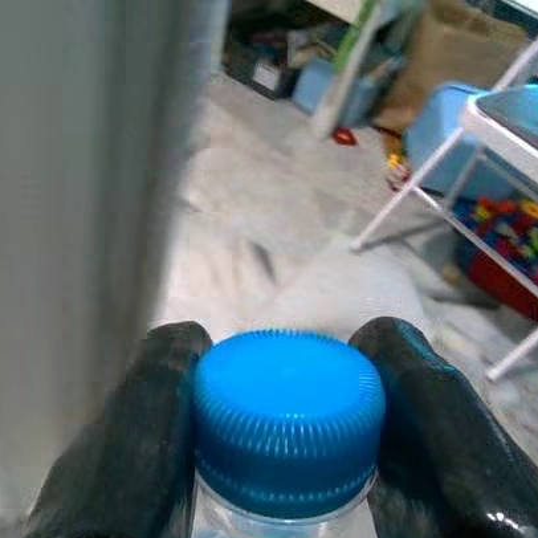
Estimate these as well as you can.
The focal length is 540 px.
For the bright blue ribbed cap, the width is 2.5 centimetres.
